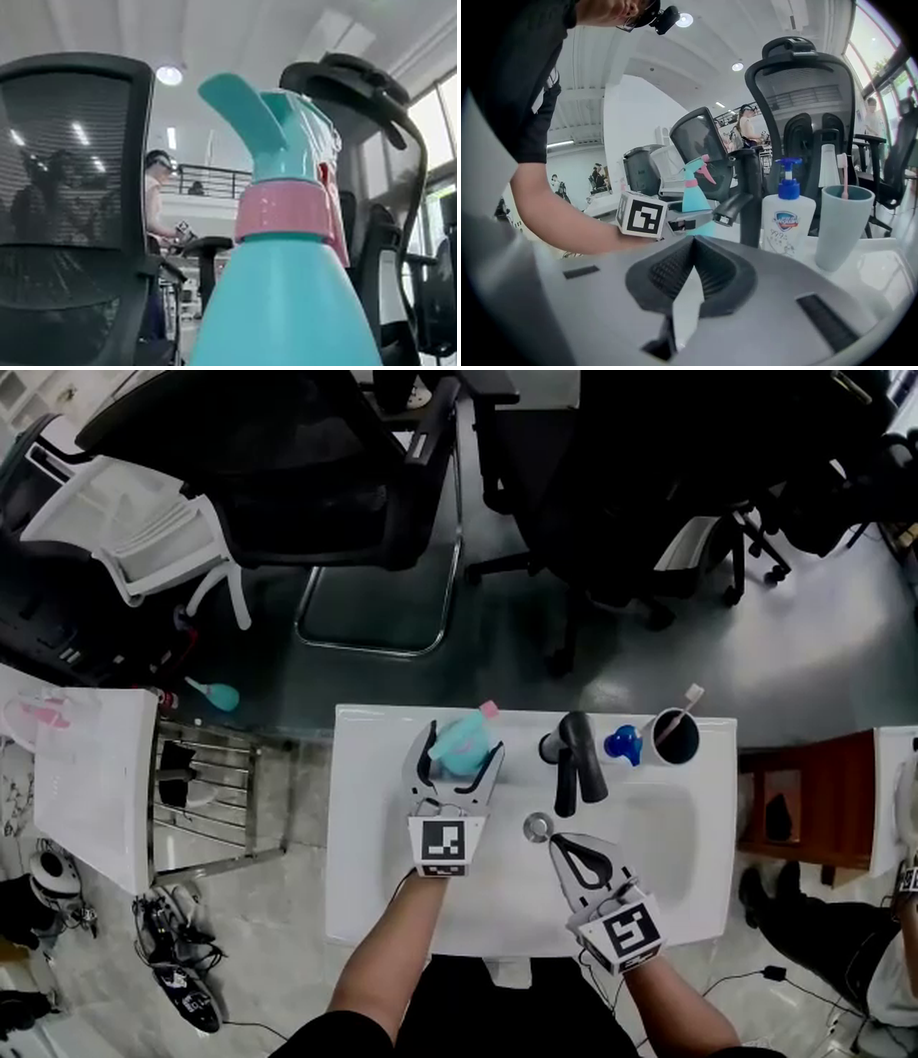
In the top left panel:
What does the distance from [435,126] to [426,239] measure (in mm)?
2146

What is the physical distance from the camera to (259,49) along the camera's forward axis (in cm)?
520.7

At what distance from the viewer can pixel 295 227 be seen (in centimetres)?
7.5

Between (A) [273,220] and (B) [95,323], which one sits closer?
(A) [273,220]

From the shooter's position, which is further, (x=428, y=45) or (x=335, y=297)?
(x=428, y=45)

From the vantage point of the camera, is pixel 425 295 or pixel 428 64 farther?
pixel 428 64

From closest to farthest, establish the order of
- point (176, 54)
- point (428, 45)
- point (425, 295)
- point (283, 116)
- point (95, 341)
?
point (283, 116)
point (95, 341)
point (425, 295)
point (428, 45)
point (176, 54)

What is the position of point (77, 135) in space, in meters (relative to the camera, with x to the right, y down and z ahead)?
(-0.267, -0.093, 0.463)

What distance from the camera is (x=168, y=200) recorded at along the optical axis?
601.8 centimetres

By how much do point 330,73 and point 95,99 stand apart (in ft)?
1.455

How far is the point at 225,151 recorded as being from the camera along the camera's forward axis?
6.580 m

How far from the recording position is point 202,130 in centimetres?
639.4

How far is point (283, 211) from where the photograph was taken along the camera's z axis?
0.078 m

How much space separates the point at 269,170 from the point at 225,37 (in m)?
5.697

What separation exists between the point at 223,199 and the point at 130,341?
5914 mm

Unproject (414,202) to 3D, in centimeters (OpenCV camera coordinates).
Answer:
(52.2, 2.8, 62.7)

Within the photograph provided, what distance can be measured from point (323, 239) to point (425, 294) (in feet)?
3.594

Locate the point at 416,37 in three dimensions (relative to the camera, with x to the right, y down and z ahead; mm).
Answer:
(3041, -2811, 3830)

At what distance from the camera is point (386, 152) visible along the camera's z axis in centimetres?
60.3

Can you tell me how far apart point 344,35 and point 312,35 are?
0.569 m

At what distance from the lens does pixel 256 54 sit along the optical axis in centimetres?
529.8

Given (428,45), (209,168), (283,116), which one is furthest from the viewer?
(209,168)

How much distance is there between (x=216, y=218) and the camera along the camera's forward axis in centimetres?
605.3
